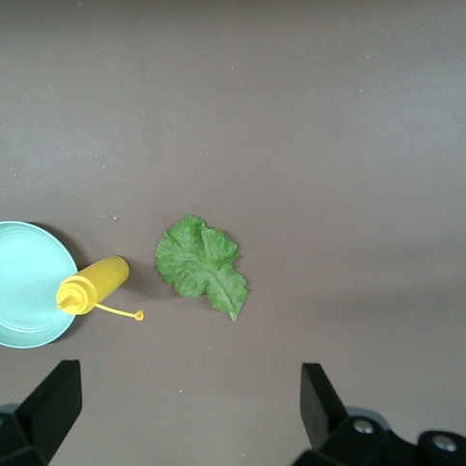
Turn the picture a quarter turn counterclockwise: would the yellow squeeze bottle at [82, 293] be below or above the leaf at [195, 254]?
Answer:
below
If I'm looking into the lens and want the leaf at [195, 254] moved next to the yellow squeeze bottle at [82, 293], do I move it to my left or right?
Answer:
right
